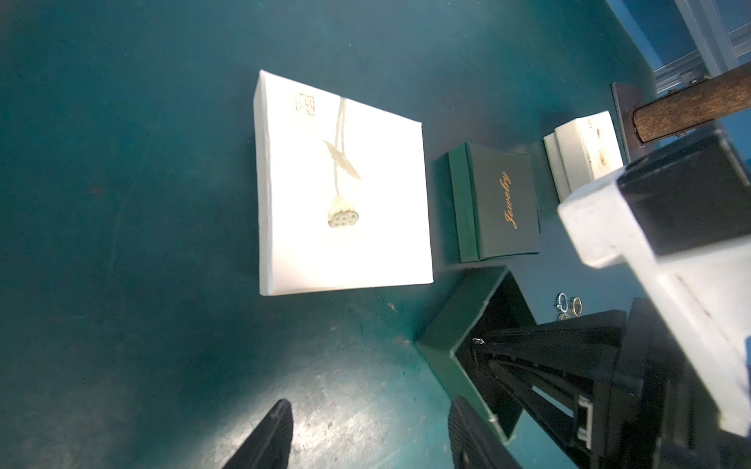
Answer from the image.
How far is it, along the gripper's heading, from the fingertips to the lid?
~13.1 centimeters
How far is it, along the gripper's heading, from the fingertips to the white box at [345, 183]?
~6.0 centimeters
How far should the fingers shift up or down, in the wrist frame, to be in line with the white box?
up by 5.8 centimeters
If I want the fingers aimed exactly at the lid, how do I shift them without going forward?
right by 10.1 centimeters / up by 2.5 centimeters
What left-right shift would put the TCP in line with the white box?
left by 1.2 centimeters
